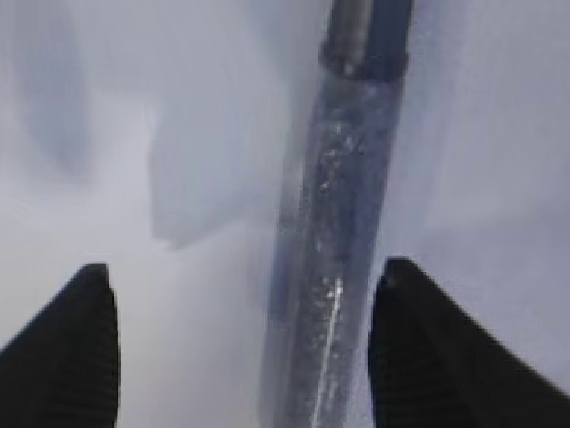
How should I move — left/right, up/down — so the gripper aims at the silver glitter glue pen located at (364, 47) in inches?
0.7 in right; 1.5 in up

